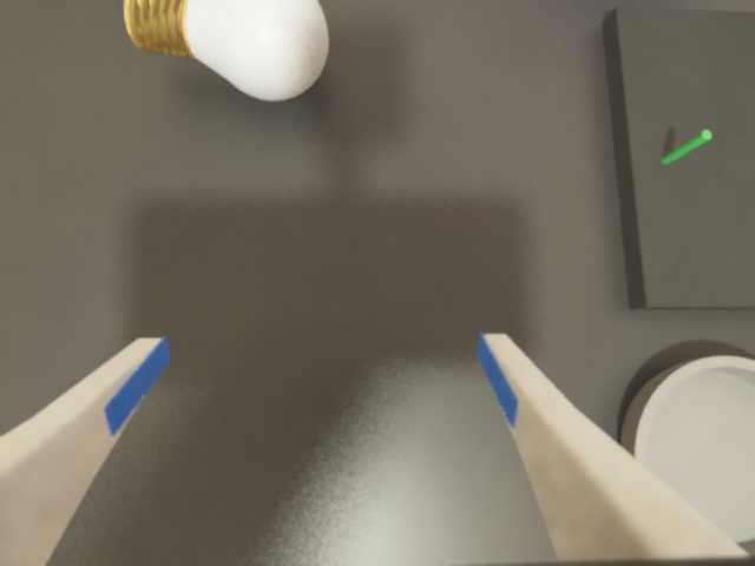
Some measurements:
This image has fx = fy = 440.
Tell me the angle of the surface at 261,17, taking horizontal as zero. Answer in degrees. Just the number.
23
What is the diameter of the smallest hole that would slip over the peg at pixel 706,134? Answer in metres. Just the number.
0.004
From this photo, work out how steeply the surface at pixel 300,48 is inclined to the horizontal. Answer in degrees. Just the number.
57
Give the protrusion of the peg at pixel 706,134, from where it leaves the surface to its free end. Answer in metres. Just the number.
0.025
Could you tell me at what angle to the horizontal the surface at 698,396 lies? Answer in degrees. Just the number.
0
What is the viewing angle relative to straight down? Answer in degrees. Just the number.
10
